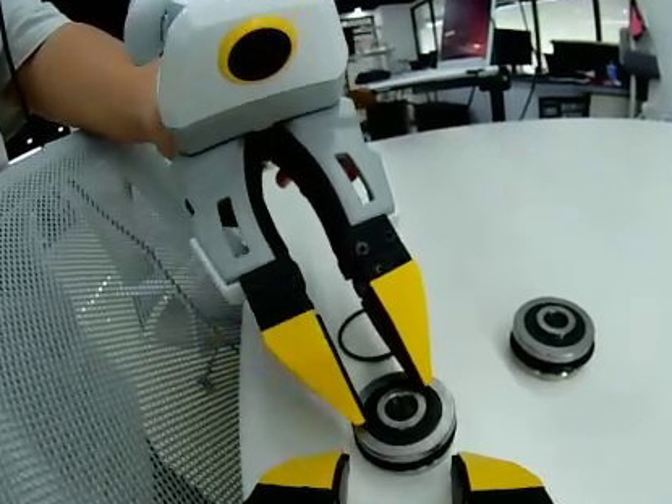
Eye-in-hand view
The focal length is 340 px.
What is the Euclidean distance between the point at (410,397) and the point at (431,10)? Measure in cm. 481
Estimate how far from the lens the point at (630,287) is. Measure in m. 0.16
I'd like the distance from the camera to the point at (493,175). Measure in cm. 34
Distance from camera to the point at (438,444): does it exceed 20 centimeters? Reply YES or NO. NO
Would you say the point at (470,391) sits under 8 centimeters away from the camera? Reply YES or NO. NO
